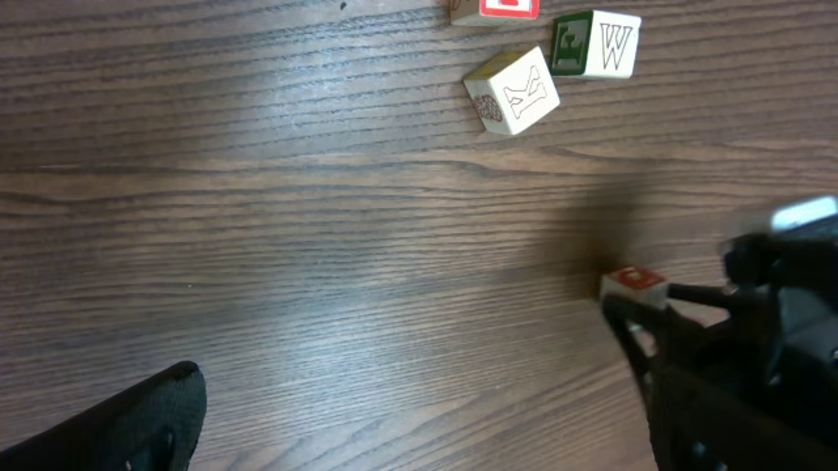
(1) Which one is the hand closer to, the red-and-white block seen at (x=633, y=281) or the small cube seen at (x=511, y=87)?
Solution: small cube
